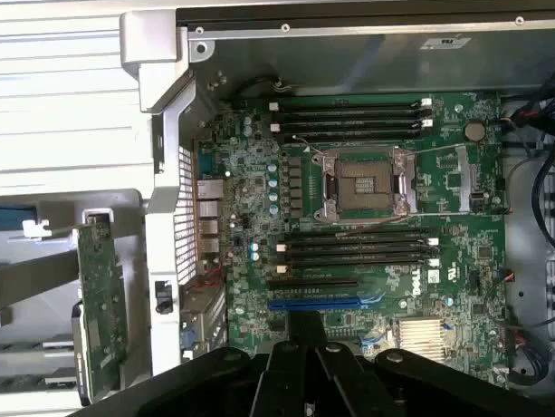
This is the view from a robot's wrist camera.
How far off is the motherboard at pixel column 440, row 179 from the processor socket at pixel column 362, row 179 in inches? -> about 3.1 inches
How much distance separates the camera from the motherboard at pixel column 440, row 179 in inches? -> about 14.0 inches
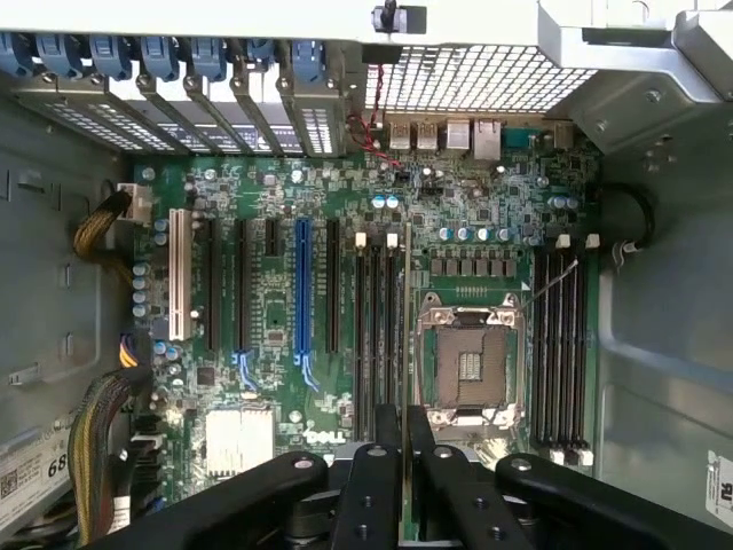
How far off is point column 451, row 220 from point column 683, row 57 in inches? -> about 6.2 inches
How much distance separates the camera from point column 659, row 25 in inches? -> about 7.0 inches
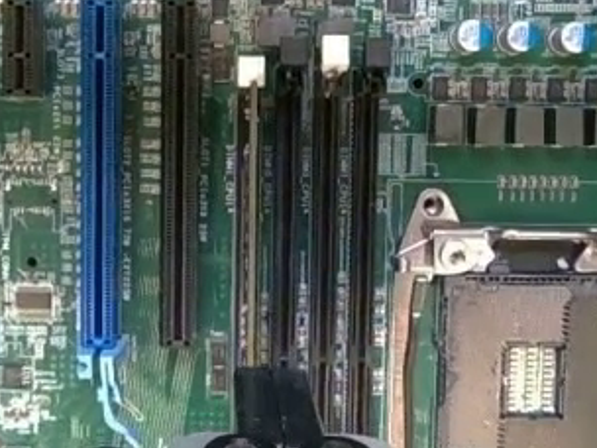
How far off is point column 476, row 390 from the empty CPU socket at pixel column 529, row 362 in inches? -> about 0.6 inches
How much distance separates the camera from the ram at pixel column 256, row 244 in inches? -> about 8.2 inches
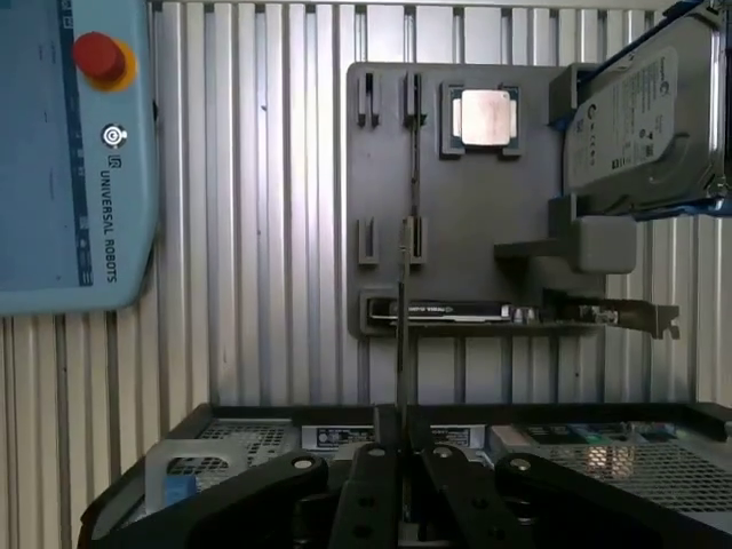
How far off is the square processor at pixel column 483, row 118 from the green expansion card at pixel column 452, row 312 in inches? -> about 6.2 inches
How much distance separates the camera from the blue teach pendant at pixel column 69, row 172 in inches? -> about 12.5 inches
